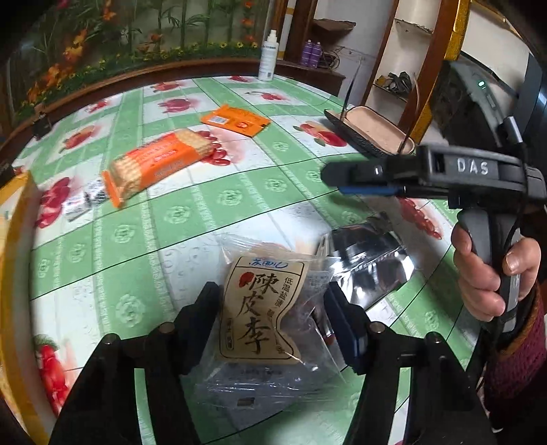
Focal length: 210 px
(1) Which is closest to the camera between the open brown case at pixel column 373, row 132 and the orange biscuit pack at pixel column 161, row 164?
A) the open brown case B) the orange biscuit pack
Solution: B
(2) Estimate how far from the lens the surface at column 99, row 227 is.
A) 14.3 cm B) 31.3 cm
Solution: A
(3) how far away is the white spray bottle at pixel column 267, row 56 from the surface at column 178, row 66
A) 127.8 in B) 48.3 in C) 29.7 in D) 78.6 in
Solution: C
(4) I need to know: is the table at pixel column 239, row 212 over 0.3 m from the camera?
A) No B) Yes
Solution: A
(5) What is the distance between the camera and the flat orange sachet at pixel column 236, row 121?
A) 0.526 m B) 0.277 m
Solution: B
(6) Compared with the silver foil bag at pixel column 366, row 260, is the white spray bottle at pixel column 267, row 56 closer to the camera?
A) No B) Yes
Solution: A
